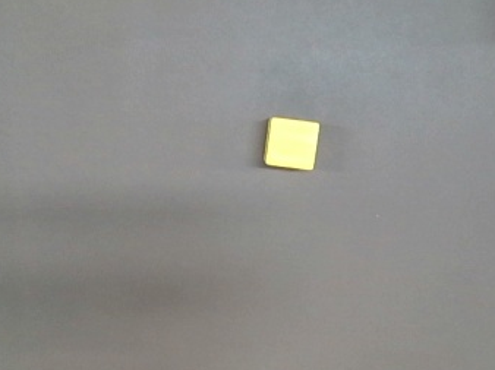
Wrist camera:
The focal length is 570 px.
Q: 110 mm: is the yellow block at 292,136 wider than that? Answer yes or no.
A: no
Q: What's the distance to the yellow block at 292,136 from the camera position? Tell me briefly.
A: The yellow block at 292,136 appears at a camera distance of 58.1 cm.
